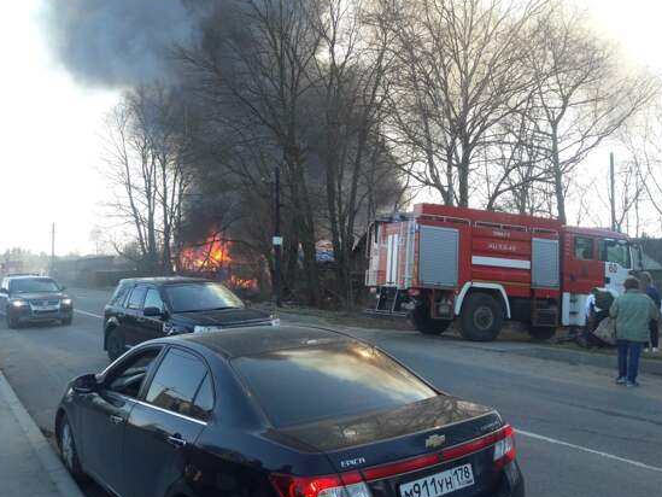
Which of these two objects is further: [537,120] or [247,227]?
[247,227]

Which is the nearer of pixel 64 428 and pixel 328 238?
pixel 64 428

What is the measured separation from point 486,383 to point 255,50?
23.0 meters

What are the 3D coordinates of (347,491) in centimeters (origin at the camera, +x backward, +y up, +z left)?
(-270, -102, -7)

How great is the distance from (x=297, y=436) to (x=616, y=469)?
3717mm

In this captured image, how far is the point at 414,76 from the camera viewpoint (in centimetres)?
2238

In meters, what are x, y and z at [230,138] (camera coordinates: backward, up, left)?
(-29.02, 4.99, 4.53)

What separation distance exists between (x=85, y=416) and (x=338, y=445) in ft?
8.92

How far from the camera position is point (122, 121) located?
47789mm

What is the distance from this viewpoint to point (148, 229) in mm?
47487

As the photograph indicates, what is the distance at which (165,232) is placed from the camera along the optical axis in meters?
41.7

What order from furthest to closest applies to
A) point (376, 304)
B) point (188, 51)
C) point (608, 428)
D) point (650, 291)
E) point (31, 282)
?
point (188, 51)
point (31, 282)
point (376, 304)
point (650, 291)
point (608, 428)

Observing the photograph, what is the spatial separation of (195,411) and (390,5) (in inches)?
872

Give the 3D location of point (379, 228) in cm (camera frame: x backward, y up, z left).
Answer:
(-1558, 48, -117)

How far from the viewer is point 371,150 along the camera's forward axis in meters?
25.2

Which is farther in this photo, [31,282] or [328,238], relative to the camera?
[328,238]

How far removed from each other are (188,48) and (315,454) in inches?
1138

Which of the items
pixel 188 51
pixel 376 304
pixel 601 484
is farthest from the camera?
pixel 188 51

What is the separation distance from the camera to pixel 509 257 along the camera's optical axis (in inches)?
591

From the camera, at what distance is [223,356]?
358 centimetres

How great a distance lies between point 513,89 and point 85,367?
1675 centimetres

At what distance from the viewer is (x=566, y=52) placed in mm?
21662

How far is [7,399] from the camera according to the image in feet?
25.1
